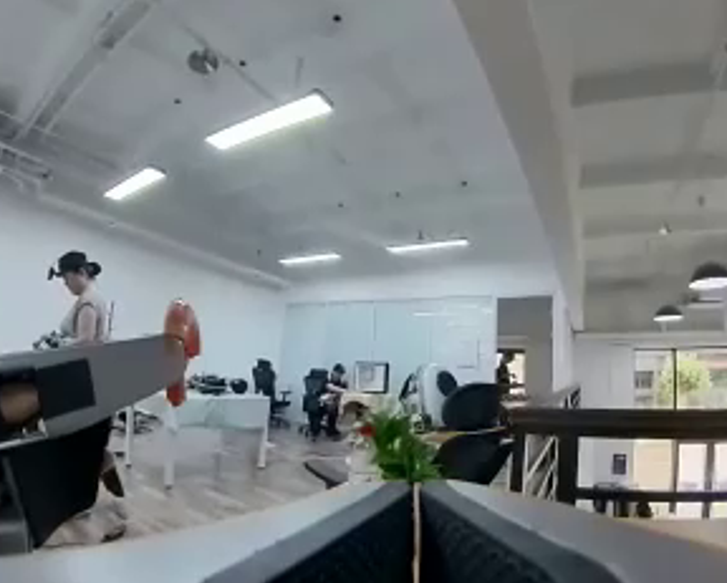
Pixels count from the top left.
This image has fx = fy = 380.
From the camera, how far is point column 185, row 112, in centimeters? 397.2 cm.
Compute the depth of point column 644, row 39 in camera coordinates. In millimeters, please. 2286 mm.
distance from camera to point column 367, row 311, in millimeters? 6557 mm.
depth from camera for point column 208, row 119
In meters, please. 4.100 m.
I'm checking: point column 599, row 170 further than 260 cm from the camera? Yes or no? Yes.
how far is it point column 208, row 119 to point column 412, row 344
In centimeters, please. 438.0 cm.
